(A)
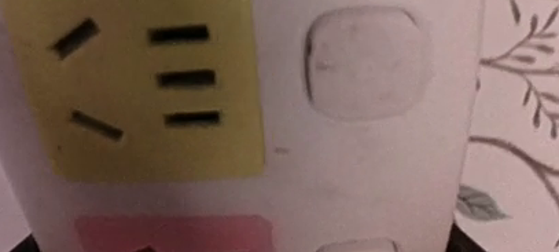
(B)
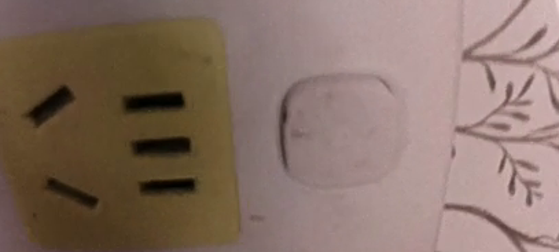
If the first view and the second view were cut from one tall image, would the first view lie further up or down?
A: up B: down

B

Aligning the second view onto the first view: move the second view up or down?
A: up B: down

A

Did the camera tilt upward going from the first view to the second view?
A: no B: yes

B

